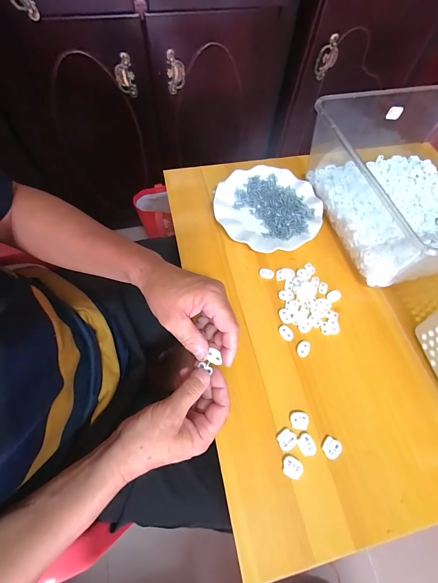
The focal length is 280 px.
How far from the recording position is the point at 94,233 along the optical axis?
337 millimetres

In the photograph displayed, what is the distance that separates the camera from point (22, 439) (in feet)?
0.906

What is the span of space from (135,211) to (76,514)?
75.4 cm

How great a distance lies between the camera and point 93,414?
39.6 cm

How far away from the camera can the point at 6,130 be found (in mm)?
628

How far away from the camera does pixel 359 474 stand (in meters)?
0.331

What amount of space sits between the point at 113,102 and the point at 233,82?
300 mm

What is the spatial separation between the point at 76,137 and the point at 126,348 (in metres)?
0.578

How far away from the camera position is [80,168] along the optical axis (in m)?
0.747

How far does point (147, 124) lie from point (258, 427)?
32.45 inches

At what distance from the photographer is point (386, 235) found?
44.8 centimetres

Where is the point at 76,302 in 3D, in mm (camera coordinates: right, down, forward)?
(-224, 16, 444)

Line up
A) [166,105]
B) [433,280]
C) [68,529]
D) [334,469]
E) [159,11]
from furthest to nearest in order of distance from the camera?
[166,105] → [159,11] → [433,280] → [334,469] → [68,529]

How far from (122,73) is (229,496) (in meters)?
0.797

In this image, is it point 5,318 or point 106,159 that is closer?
point 5,318

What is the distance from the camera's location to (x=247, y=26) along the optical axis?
1.921 feet

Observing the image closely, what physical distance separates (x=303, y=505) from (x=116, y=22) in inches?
33.08

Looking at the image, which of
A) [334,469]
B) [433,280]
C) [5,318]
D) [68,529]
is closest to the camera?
[68,529]

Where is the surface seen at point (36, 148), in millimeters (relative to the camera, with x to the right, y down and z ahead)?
(-449, -353, 679)

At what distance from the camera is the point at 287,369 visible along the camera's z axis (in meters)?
0.381

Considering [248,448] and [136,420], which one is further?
[248,448]

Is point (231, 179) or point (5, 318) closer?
point (5, 318)

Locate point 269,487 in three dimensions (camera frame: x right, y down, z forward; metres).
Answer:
(0.056, 0.219, 0.325)
